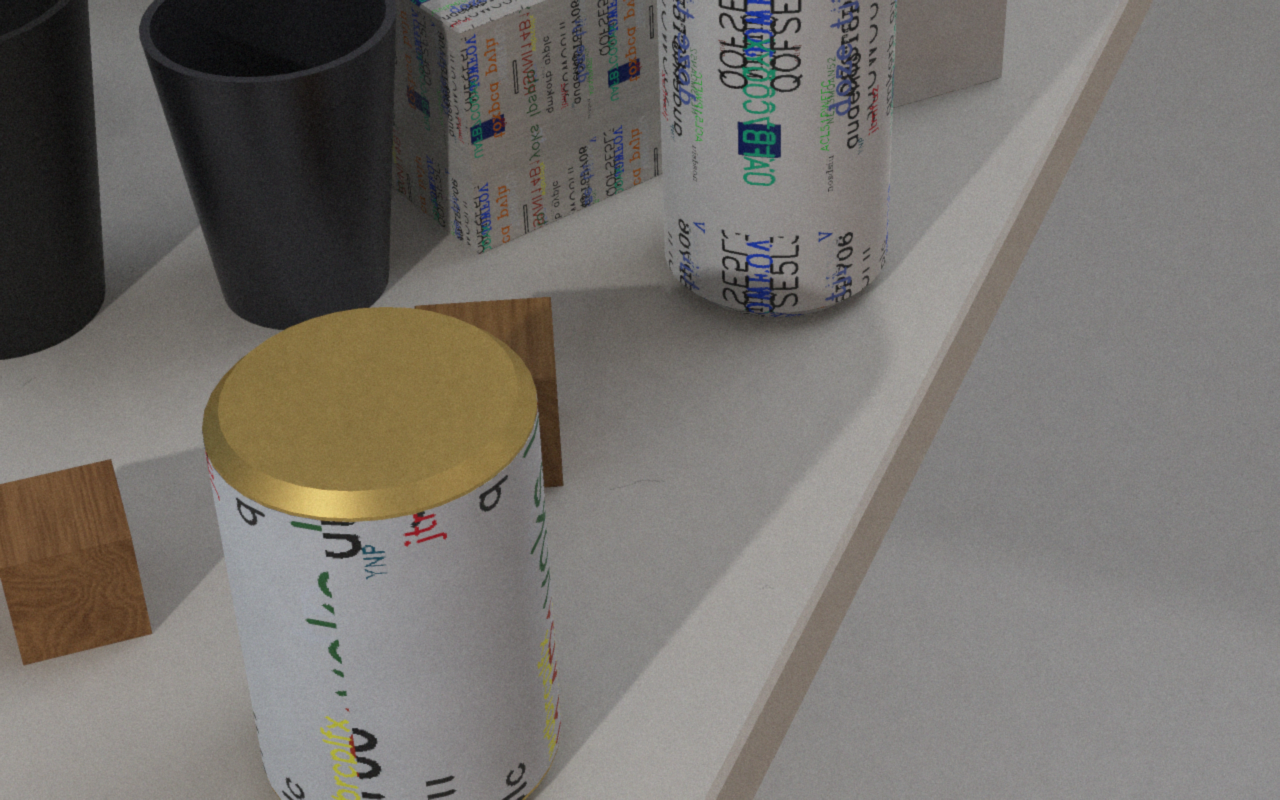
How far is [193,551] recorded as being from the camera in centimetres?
65.6

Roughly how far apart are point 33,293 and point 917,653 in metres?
1.338

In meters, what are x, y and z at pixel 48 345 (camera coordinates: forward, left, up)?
(0.731, 0.180, 0.017)

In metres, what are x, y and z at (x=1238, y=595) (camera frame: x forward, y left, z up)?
(2.009, -0.501, -0.164)

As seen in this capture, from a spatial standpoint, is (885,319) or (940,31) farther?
(940,31)

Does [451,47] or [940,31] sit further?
[940,31]

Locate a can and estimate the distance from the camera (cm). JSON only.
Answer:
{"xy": [389, 558], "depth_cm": 50.9}

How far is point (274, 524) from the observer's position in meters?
0.509

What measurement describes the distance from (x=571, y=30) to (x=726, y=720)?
0.802 ft

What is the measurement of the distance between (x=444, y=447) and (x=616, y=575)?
0.458ft

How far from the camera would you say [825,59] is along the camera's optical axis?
67.3 centimetres

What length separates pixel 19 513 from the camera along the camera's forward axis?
2.029 ft

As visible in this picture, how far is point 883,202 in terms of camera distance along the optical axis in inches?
28.53

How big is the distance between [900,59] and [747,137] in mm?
145

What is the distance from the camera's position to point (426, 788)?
0.553m

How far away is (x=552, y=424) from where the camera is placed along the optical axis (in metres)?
0.658

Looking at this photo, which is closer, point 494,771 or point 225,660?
point 494,771

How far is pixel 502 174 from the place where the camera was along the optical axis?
0.753 metres

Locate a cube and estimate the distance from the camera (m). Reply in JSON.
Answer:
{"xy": [69, 563], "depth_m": 0.608}
